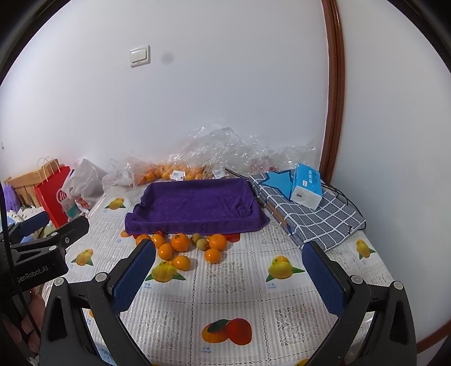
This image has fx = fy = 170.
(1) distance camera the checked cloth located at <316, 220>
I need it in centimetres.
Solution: 42.9 cm from the camera.
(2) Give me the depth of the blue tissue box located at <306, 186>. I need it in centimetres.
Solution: Somewhere near 45.7 cm.
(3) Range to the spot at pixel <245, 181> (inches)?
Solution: 22.2 in.
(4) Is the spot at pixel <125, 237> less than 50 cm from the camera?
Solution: yes
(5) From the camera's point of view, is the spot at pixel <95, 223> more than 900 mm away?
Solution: no
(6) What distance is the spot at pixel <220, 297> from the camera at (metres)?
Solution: Its depth is about 0.275 m.
